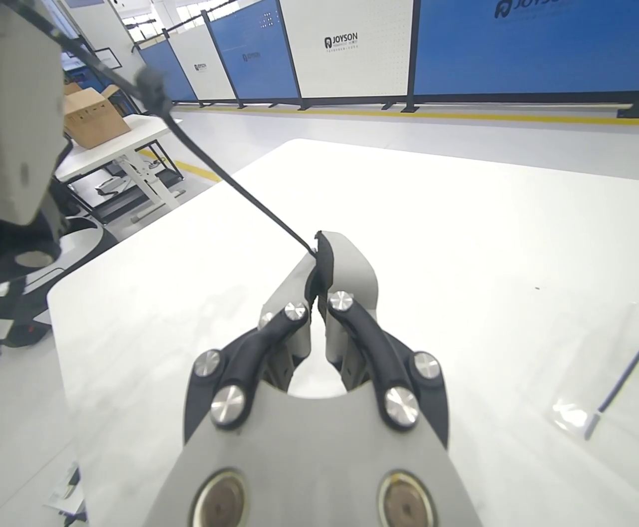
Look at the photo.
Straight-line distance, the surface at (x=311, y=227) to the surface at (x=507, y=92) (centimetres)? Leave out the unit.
202.2
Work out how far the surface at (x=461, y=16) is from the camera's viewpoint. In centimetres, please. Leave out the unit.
144.3
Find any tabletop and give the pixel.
(x=449, y=225)
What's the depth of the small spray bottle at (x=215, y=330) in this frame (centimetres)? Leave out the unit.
no small spray bottle in view
